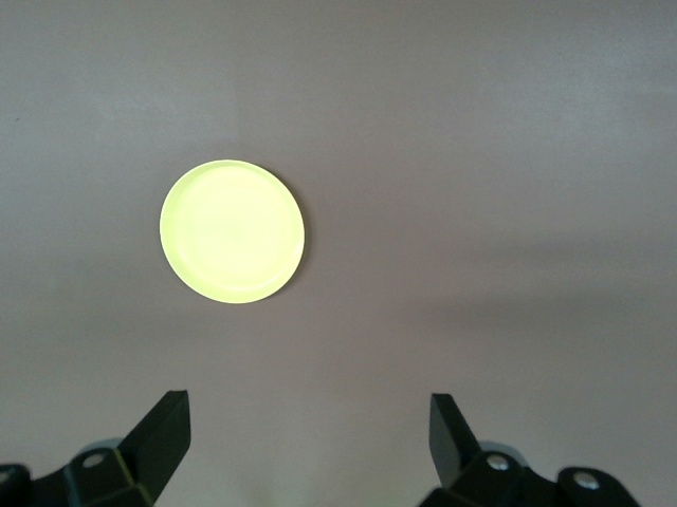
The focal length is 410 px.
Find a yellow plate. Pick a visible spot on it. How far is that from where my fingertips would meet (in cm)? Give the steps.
Where the fingertips would meet: pixel (314, 403), depth ≈ 16.4 cm
Yellow plate: pixel (231, 221), depth ≈ 52.9 cm
Forward = object depth − fingertip depth = 52.9 − 16.4 = 36.5 cm
Right of the fingertips ≈ -13.1 cm
Down from the fingertips ≈ -10.4 cm
Total distance = √(forward² + right² + down²) = √(36.5² + (-13.1)² + (-10.4)²) = 40.1 cm
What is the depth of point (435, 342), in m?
0.560
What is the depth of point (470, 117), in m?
0.494
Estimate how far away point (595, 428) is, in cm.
57.9
